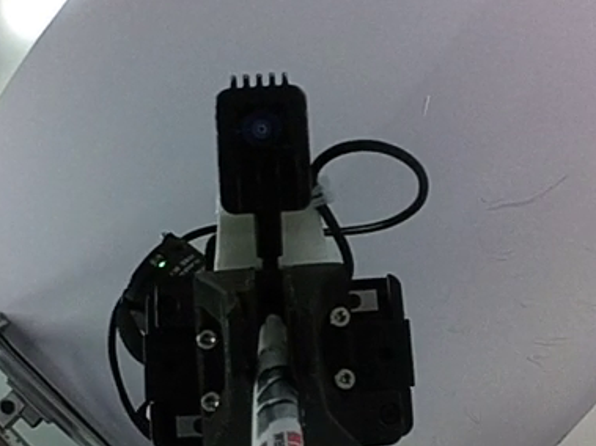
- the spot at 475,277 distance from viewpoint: 693 millimeters
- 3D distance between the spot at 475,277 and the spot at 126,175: 497 millimeters
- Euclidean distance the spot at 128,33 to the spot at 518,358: 714 millimeters
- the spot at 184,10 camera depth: 710 millimeters
